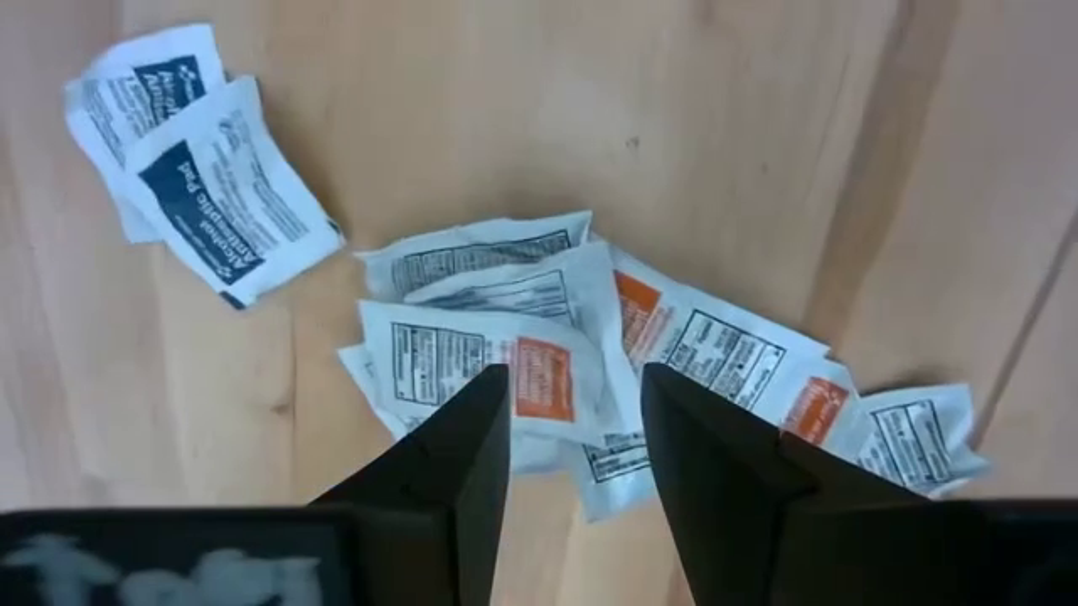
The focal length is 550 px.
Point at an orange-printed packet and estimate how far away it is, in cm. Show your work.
Pixel: (432, 345)
Edges: (369, 350), (604, 386)
Size in the image = √((604 - 369)² + (386 - 350)²) = 238 px
True size ≈ 6.4 cm
Depth = focal length · true size / size in the image = 550 · 6.4 / 238 = 14.8 cm
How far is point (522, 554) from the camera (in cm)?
17.8
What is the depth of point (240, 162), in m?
0.139
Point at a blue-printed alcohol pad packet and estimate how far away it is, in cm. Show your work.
Pixel: (219, 192)
Edges: (177, 115), (282, 284)
Size in the image = √((282 - 177)² + (284 - 115)²) = 199 px
True size ≈ 5.0 cm
Depth = focal length · true size / size in the image = 550 · 5.0 / 199 = 13.8 cm
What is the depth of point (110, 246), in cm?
16.4
